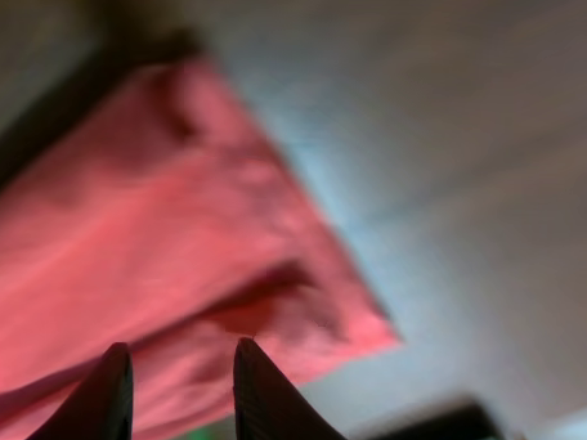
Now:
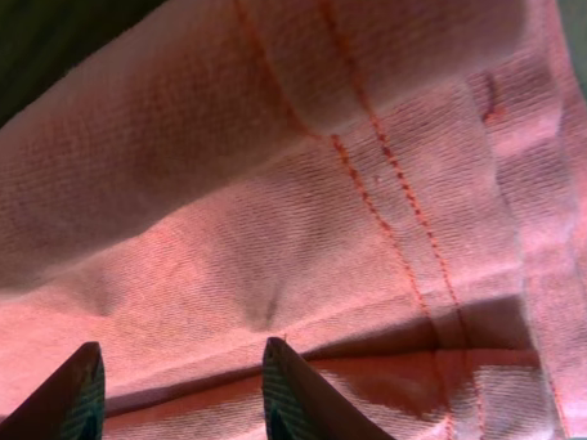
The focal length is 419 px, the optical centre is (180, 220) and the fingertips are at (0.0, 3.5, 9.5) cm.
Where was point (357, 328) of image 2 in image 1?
[222, 291]
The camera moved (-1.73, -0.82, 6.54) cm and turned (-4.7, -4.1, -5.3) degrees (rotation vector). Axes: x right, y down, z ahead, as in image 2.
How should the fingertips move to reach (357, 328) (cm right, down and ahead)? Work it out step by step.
In image 1: (222, 291)
Lens distortion: small
With the camera's turn undone = (222, 291) rotated by (4.7, 4.1, 5.3) degrees = (247, 262)
Shift in x = 247 - 357 = -110 px
Pixels from centre = 247 - 180 = 67 px
Depth = (focal length × move right - pixels from centre × move ahead) / shift = (419 × (-1.73) - 67 × 6.54) / (-110) = (-724.87 - 438.18) / (-110) = -1163.05 / (-110) = 10.6 cm
Right of the camera = (x - centre x) × depth / focal length = (357 - 180) × 10.6 / 419 = 4.5 cm
Down from the camera = (y - centre y) × depth / focal length = (328 - 220) × 10.6 / 419 = 2.7 cm
From the fingertips = (right, down, depth) - fingertips = (4.5, 2.7, 10.6) - (0.0, 3.5, 9.5) = (4.5, -0.8, 1.1) cm
Between the fingers? maybe
